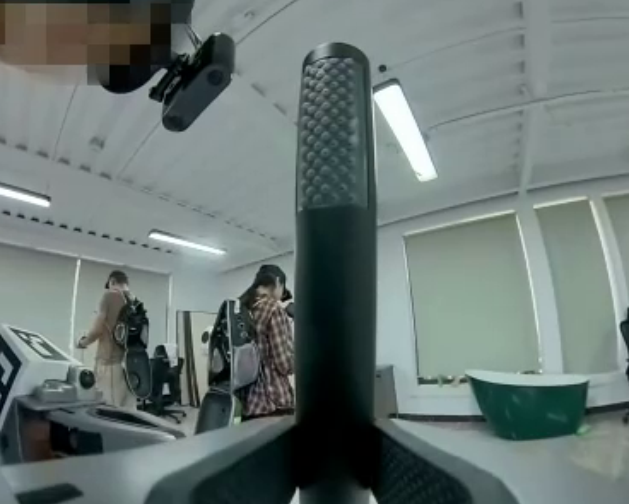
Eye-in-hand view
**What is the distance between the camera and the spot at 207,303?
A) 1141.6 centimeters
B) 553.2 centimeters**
B

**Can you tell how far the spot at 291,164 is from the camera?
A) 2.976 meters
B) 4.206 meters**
A

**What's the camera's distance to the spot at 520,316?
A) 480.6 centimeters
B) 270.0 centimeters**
B

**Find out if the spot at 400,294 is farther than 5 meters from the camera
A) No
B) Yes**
A

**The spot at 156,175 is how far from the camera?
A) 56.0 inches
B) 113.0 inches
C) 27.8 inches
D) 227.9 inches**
B

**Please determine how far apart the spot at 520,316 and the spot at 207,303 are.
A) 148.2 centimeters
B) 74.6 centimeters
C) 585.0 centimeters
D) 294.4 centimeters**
C

